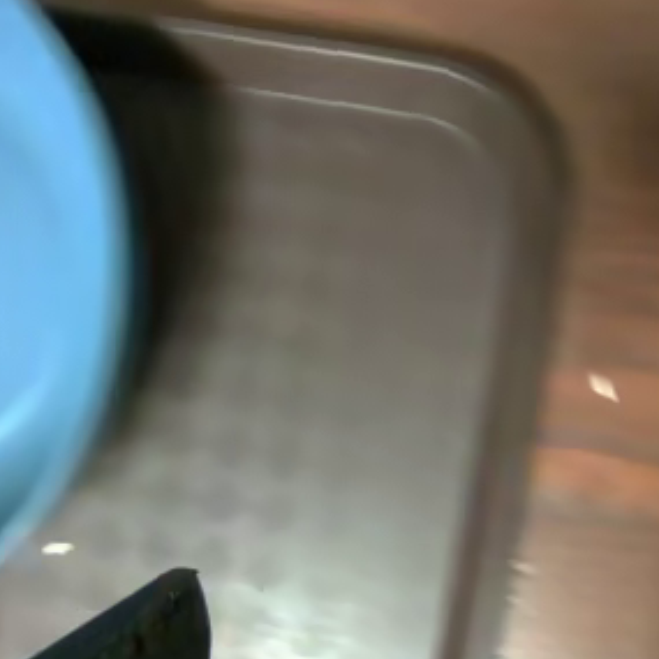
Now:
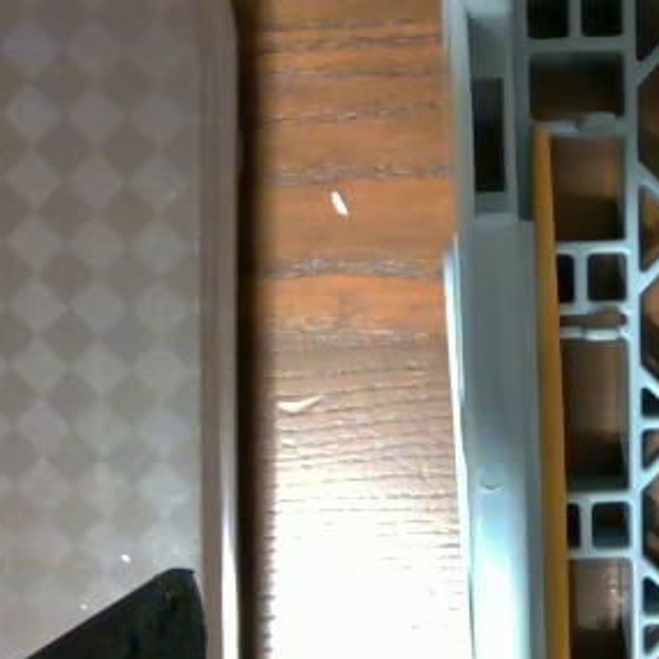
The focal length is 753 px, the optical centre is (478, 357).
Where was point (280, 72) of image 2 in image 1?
[576, 264]
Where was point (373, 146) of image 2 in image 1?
[647, 342]
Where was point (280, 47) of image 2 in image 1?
[581, 243]
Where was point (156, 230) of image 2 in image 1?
[439, 386]
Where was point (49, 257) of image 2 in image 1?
[338, 396]
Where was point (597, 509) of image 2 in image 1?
out of view
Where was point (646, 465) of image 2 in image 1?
out of view
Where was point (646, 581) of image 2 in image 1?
out of view
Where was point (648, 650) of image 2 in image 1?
out of view
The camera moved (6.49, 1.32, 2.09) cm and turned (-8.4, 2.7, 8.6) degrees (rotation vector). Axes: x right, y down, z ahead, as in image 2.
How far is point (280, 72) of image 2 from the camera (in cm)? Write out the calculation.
Same point in image 1: (576, 264)
Lens distortion: small
Without the rotation = (576, 264) rotated by (8.4, -2.7, -8.6) degrees = (519, 139)
Disparity in x = 519 − 280 = 239 px
Pixels from centre = 519 − 478 = 41 px
Depth = (focal length × move right − pixels from centre × move ahead) / disparity = (753 × 6.49 − 41 × 2.09) / 239 = (4886.97 − 85.69) / 239 = 4801.28 / 239 = 20.1 cm
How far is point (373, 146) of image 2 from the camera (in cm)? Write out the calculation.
Same point in image 1: (647, 342)
Lens distortion: small
Without the rotation = (647, 342) rotated by (8.4, -2.7, -8.6) degrees = (600, 209)
Disparity in x = 600 − 373 = 227 px
Pixels from centre = 600 − 478 = 122 px
Depth = (focal length × move right − pixels from centre × move ahead) / disparity = (753 × 6.49 − 122 × 2.09) / 227 = (4886.97 − 254.98) / 227 = 4631.99 / 227 = 20.4 cm
